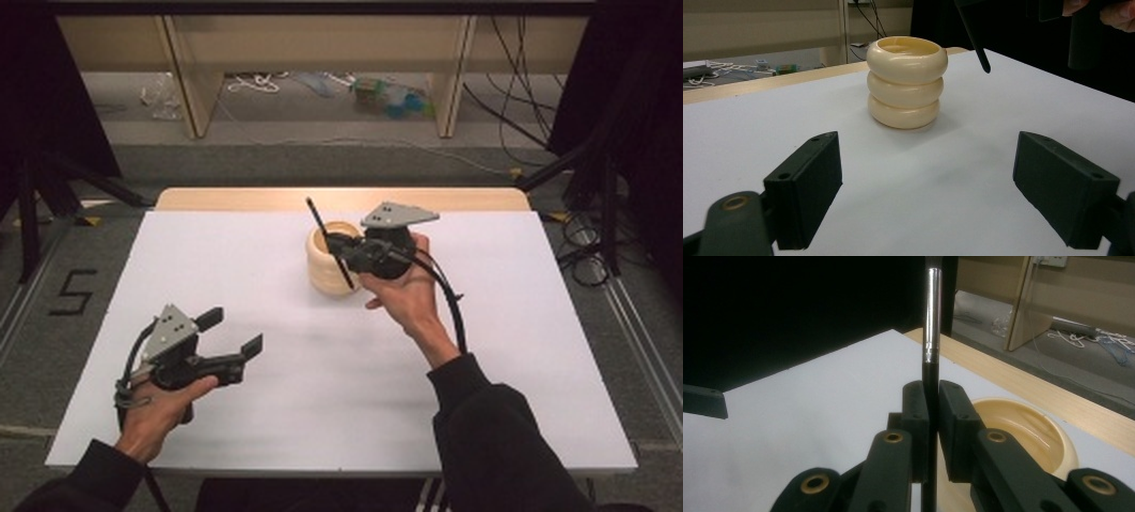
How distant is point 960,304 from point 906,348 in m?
2.207

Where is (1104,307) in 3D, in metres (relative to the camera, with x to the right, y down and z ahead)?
(1.030, -0.400, 1.225)

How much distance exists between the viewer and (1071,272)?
49.10 inches

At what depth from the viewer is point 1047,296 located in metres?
1.385

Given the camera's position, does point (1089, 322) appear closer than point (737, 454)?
No

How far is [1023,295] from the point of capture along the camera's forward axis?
1.462 meters

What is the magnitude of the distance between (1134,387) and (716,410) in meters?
1.903

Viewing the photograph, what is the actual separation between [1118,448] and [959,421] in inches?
12.53

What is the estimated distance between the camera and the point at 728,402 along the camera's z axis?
37.2 centimetres

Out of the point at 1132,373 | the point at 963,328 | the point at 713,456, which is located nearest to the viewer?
the point at 713,456

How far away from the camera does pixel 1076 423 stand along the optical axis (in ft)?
1.105

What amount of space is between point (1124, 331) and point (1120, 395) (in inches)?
14.49

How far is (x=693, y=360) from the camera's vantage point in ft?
1.599

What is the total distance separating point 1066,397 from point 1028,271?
128.2 cm

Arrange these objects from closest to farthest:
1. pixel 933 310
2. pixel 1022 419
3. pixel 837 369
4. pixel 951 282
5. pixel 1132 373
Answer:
pixel 933 310 < pixel 1022 419 < pixel 837 369 < pixel 951 282 < pixel 1132 373

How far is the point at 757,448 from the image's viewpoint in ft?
0.984

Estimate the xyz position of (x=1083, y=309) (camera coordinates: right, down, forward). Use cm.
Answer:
(96.7, -41.6, 129.2)

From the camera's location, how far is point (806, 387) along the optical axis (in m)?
0.396

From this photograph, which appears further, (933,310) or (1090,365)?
(1090,365)

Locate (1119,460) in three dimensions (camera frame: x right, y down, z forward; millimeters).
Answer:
(240, 88, 266)

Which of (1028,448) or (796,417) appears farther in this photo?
(796,417)

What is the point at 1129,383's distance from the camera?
4.610ft

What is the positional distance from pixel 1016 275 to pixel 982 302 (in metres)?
1.067
